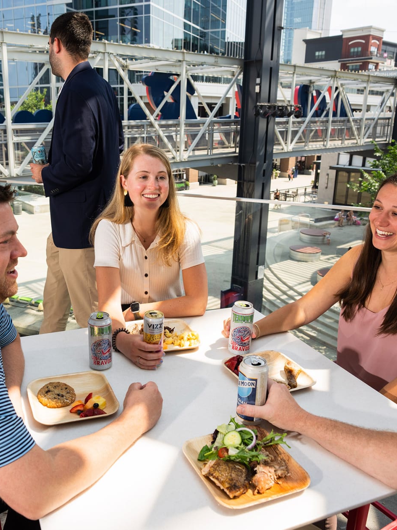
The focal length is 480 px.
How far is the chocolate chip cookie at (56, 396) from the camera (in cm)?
144.1
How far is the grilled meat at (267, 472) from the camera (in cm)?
110.8
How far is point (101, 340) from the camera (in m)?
1.643
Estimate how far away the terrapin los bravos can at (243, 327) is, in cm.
174.7
